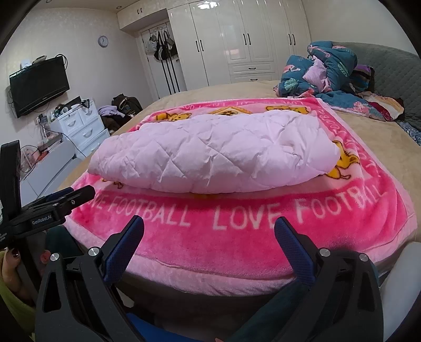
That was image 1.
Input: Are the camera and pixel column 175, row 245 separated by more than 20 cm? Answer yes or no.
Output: yes
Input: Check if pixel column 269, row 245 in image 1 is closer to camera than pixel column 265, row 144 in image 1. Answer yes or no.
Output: yes
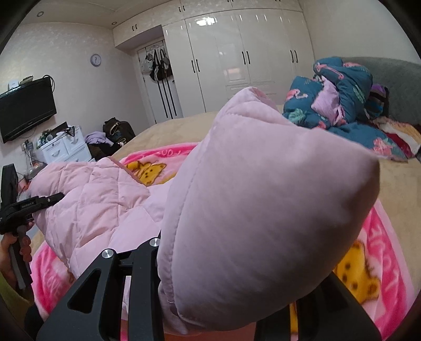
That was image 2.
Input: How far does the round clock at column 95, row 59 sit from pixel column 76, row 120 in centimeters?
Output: 112.4 cm
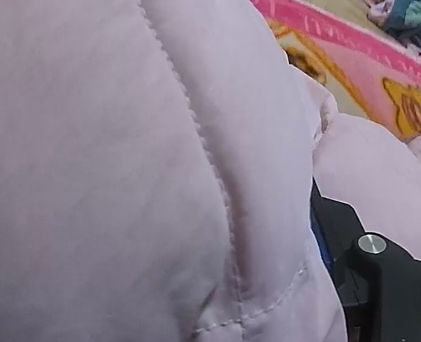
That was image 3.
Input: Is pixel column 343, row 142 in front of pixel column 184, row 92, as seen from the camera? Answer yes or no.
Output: no
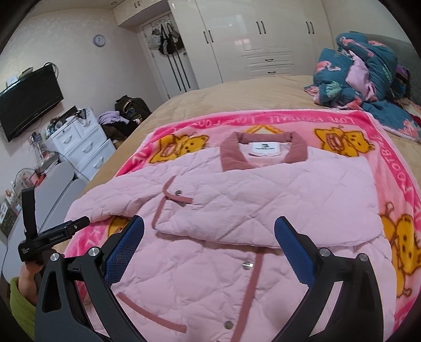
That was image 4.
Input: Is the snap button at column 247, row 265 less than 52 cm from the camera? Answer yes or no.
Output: yes
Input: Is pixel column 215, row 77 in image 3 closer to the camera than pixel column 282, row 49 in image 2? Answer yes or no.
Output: yes
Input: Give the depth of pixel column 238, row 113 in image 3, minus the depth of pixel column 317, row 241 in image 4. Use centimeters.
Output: -12.2 cm
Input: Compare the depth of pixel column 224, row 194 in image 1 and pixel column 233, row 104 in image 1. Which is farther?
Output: pixel column 233, row 104 in image 1
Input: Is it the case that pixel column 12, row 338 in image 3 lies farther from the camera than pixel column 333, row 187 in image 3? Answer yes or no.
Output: no
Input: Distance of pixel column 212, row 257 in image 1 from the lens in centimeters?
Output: 22.2 cm
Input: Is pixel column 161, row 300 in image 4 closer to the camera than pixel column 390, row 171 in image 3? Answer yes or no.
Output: no
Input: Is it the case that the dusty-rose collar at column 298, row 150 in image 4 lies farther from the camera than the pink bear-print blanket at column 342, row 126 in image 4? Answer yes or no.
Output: no
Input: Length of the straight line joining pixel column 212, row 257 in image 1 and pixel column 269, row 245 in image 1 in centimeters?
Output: 8.9 cm
